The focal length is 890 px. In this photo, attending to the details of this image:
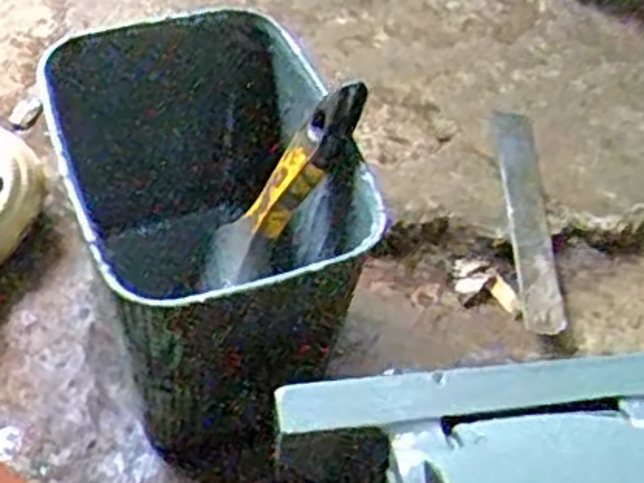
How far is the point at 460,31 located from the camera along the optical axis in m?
0.673

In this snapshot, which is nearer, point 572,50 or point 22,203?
point 22,203

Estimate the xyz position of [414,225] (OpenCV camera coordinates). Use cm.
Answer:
(5.7, -1.0, 55.4)

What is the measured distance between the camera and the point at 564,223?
22.04 inches

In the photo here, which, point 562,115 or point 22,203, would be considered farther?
point 562,115

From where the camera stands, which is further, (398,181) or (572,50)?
(572,50)

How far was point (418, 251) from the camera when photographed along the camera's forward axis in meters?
0.547

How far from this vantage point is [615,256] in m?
0.562

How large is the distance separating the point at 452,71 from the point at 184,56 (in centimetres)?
25.7

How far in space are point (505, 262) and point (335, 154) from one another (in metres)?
0.191

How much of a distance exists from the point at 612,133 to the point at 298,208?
29.6 cm

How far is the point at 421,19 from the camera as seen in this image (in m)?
0.704

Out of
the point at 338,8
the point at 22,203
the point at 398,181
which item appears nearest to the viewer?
the point at 22,203

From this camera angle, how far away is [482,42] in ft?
2.197

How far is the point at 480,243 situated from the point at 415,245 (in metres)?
0.039

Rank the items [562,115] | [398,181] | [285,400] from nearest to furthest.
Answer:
1. [285,400]
2. [398,181]
3. [562,115]

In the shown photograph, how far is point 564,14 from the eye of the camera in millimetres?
725

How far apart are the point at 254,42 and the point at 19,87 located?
0.872 feet

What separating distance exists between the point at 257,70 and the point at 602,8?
42.4 cm

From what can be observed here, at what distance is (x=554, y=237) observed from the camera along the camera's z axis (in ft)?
1.815

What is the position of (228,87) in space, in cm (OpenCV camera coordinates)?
(-4.6, -7.6, 43.6)

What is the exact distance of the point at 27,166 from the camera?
1.754 ft

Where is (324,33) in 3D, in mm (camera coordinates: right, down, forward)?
(2, -154, 660)
